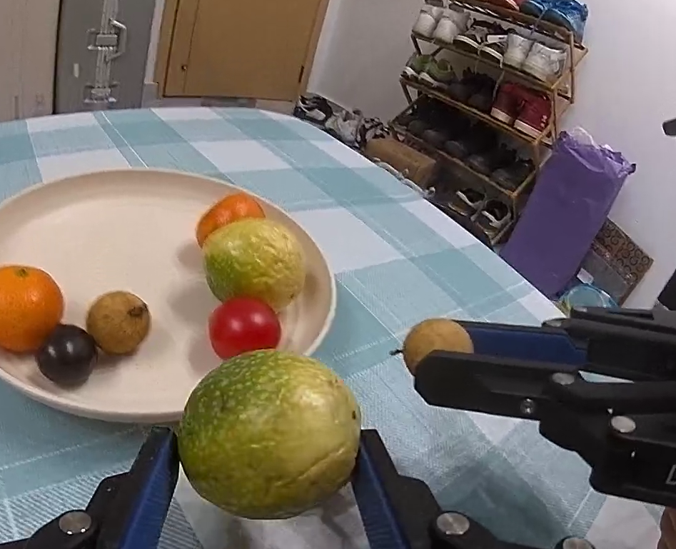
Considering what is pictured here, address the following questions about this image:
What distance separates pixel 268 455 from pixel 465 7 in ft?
7.046

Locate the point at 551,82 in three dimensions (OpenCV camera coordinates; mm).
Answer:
(880, -779, 1497)

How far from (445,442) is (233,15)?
8.225 ft

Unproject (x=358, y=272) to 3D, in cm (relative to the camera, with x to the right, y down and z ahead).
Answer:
(1.6, -0.2, 33.9)

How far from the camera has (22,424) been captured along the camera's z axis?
153mm

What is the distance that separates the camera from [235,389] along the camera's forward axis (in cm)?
10.6

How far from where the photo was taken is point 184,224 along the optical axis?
0.307m

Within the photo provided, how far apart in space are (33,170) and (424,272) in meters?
0.366

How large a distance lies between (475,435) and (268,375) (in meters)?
0.179

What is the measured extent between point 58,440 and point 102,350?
51 mm

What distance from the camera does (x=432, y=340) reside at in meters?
0.150

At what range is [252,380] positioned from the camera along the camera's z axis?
108mm

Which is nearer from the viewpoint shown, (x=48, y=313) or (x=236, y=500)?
(x=236, y=500)

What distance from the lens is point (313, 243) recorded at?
28.5cm

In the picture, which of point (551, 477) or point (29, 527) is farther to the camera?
point (551, 477)

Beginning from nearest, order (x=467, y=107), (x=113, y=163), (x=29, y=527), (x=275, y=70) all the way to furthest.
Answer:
(x=29, y=527)
(x=113, y=163)
(x=467, y=107)
(x=275, y=70)

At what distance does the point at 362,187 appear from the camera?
1.596 feet

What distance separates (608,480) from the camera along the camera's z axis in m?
0.085

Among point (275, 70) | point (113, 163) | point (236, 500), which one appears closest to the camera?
point (236, 500)

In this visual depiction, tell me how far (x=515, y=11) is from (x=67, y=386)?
198.5 centimetres

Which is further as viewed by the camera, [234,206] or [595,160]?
[595,160]

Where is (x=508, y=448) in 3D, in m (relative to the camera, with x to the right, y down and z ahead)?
(0.109, 0.102, 0.240)

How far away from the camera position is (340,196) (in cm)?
44.3
